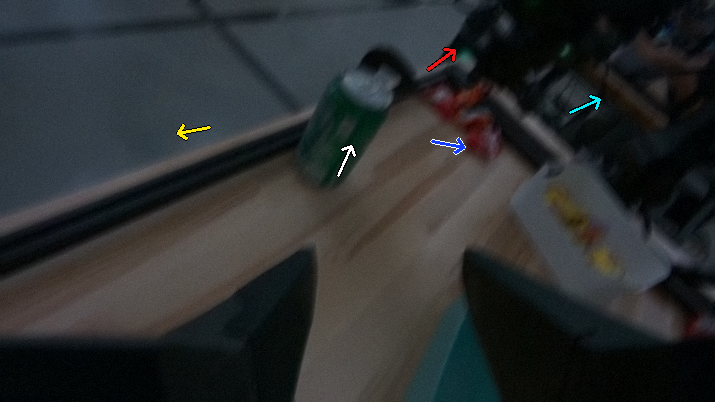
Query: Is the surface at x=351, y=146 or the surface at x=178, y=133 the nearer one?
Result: The surface at x=351, y=146 is closer to the camera.
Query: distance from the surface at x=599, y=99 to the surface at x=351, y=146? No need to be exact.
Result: Best guess: 148 cm.
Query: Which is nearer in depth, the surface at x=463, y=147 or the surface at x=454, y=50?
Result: The surface at x=463, y=147 is in front.
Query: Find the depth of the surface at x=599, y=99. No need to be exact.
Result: Looks like 142 cm.
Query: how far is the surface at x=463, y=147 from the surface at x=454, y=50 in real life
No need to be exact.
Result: Around 178 cm.
